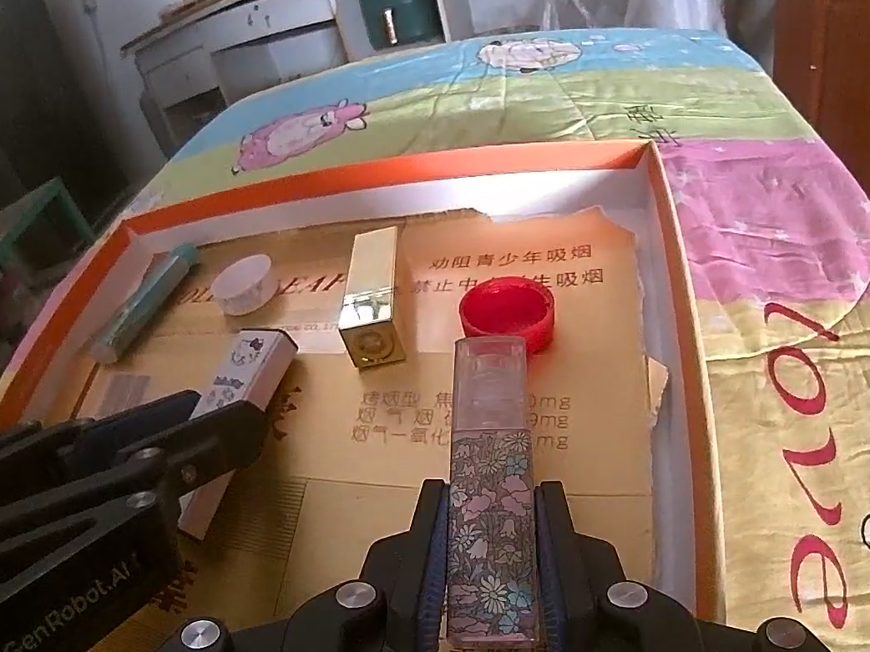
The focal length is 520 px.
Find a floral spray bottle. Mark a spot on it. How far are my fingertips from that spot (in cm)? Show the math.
Where the fingertips would meet: pixel (501, 504), depth ≈ 12.9 cm
Floral spray bottle: pixel (492, 484), depth ≈ 11.6 cm
Forward = object depth - fingertip depth = 11.6 - 12.9 = -1.3 cm
Right of the fingertips ≈ -0.2 cm
Down from the fingertips ≈ -0.8 cm
Total distance = √(forward² + right² + down²) = √((-1.3)² + (-0.2)² + (-0.8)²) = 1.5 cm
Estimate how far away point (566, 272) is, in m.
0.19
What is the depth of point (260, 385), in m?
0.16
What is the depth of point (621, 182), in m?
0.20
